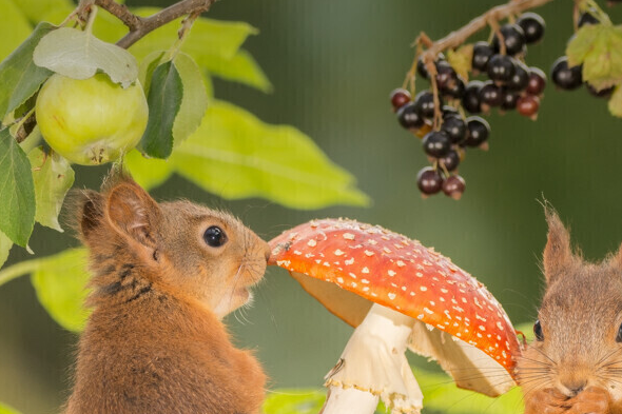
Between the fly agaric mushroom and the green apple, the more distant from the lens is the fly agaric mushroom.
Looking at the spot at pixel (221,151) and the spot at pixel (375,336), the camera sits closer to the spot at pixel (375,336).
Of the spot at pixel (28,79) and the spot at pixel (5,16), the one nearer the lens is the spot at pixel (28,79).
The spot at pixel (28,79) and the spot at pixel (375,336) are 0.207 meters apart.
